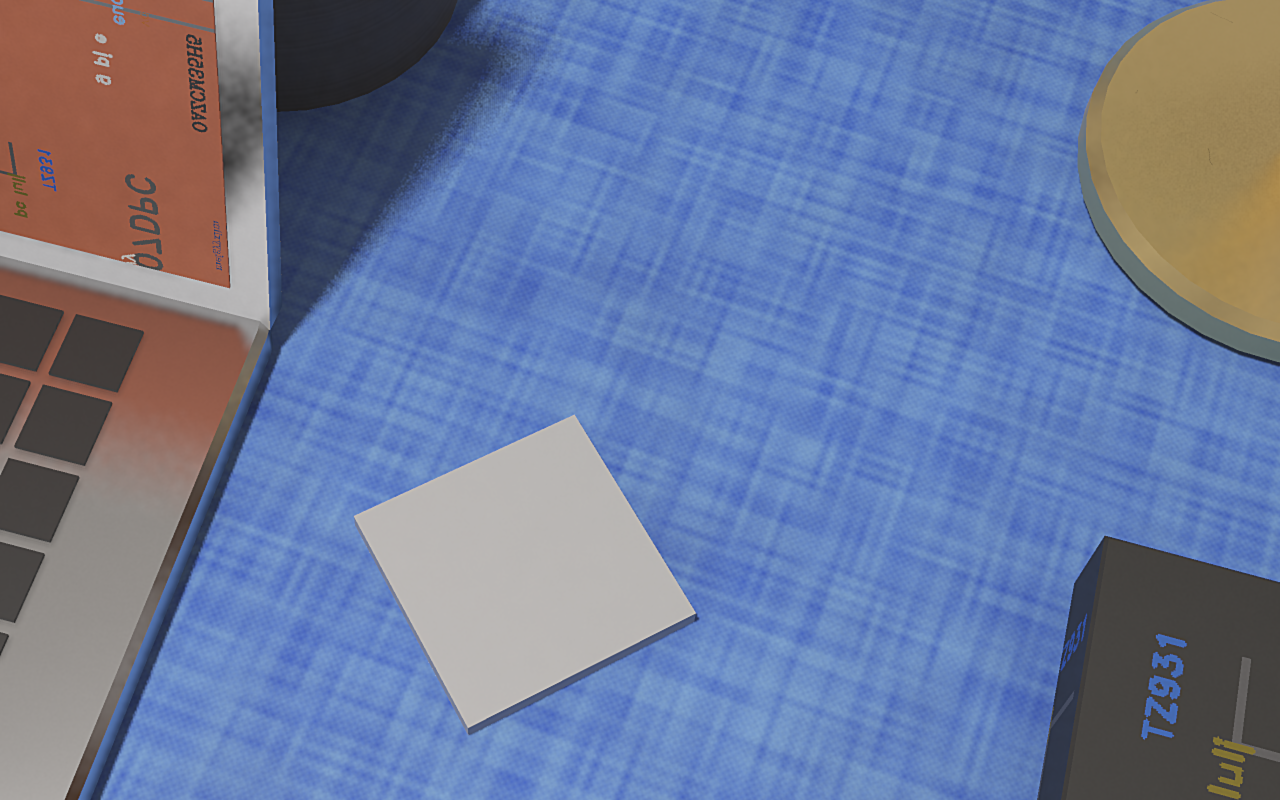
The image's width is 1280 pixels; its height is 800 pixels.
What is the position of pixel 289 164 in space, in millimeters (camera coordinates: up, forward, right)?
(58, 478, -86)

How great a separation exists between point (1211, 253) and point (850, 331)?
0.089 m

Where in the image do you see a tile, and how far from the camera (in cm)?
[523, 572], 42.4 cm

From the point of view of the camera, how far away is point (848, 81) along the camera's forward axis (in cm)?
50.2

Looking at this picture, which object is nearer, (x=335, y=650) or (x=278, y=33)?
(x=335, y=650)

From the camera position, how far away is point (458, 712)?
0.409m

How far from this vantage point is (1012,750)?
41.7cm

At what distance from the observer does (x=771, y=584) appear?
432 mm

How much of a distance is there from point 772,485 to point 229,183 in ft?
0.452

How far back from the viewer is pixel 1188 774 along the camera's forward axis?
388 mm

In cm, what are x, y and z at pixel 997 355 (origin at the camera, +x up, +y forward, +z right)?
(1.1, 46.5, 8.5)

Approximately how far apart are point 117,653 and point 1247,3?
325mm

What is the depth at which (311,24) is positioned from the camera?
0.460m

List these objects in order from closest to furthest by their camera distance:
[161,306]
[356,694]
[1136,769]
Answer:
1. [1136,769]
2. [356,694]
3. [161,306]

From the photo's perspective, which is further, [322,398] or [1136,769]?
[322,398]

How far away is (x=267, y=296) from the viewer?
436mm

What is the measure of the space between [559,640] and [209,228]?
117 mm

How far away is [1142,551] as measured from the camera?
1.351 feet
